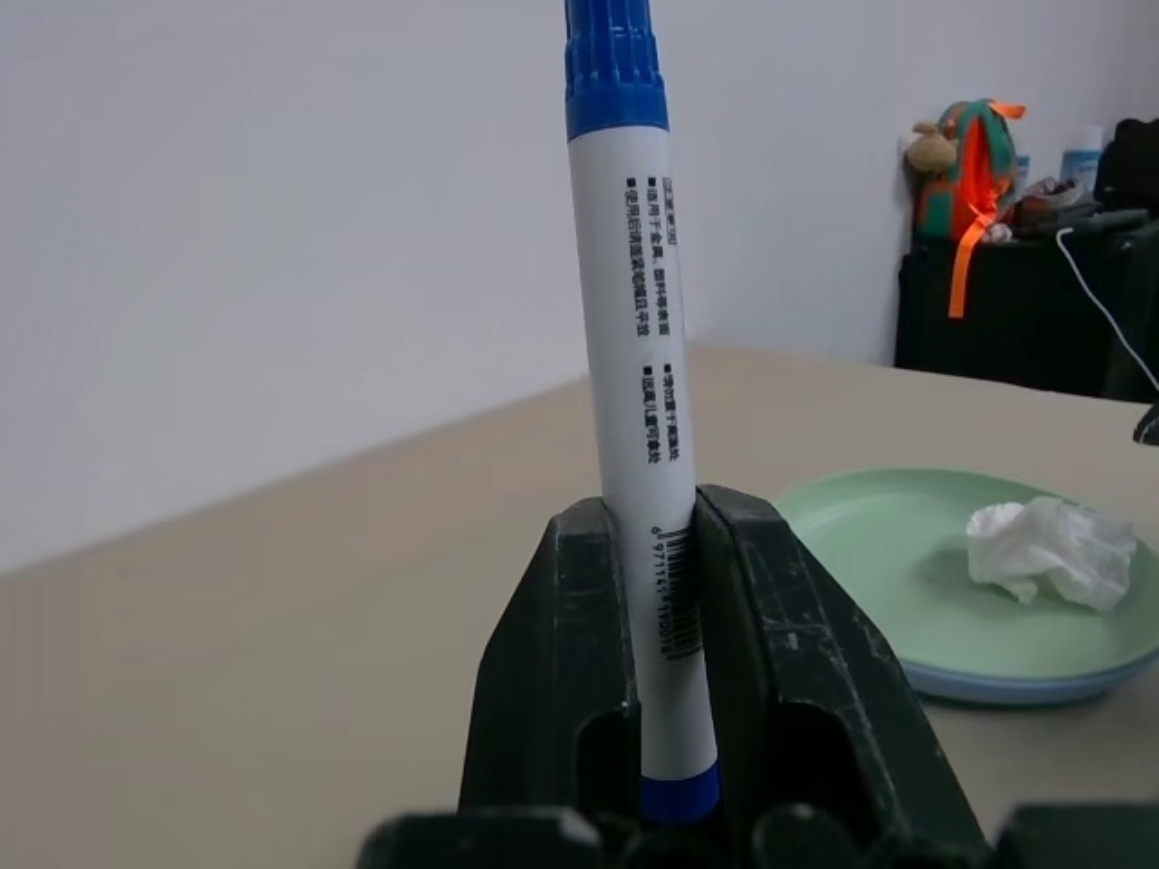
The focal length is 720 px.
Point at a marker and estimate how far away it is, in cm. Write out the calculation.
Position in the image: (634, 397)
Endpoints: (595, 413), (689, 405)
Apparent span = √((689 − 595)² + (413 − 405)²) = 94 px
True span ≈ 1.2 cm
Depth = focal length × true span ÷ apparent span = 720 × 1.2 ÷ 94 = 9.2 cm
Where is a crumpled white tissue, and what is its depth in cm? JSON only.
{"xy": [1049, 549], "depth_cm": 32.8}
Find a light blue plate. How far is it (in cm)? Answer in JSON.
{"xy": [1016, 681], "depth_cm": 28.2}
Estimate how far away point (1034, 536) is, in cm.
33.2
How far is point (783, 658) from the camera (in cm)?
6.3
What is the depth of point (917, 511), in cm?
44.4
